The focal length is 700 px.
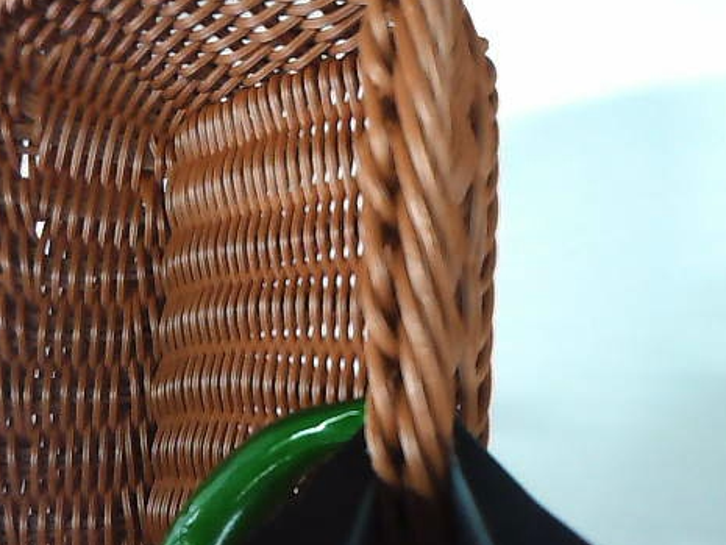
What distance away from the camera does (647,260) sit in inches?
12.58

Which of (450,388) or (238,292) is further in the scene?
(238,292)

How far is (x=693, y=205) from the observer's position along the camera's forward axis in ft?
1.040

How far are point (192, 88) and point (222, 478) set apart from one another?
0.479ft

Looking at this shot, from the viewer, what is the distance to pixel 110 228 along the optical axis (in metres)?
0.268

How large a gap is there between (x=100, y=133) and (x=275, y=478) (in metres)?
0.158

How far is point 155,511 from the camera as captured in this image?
0.824ft

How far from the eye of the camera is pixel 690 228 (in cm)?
31.4

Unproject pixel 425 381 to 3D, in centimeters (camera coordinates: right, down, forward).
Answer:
(1.0, 1.7, 10.7)

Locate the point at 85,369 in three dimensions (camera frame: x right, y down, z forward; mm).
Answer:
(-99, 35, 258)

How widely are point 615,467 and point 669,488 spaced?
0.023 meters

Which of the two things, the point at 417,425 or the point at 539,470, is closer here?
the point at 417,425

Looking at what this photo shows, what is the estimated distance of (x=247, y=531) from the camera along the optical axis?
16.6 cm

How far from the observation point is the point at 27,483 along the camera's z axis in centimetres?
23.8

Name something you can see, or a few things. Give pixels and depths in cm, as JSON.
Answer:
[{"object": "cucumber", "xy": [253, 483], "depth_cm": 16.9}]

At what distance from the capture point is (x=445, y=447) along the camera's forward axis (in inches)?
4.24

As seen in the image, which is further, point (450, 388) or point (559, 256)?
point (559, 256)

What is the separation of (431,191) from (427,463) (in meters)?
0.042
